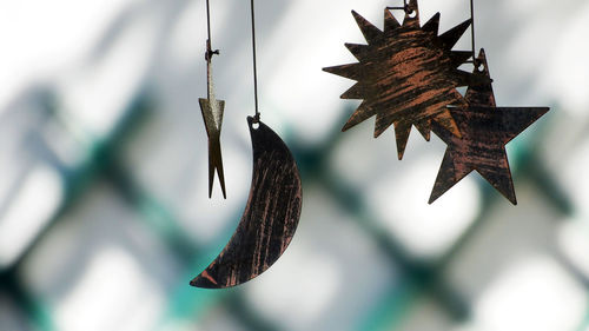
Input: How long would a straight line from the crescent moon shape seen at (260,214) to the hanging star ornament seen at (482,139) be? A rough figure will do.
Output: 0.08m.
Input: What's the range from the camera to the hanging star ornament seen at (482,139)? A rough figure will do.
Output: 0.41m.
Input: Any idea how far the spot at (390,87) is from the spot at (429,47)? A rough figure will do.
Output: 0.02m.
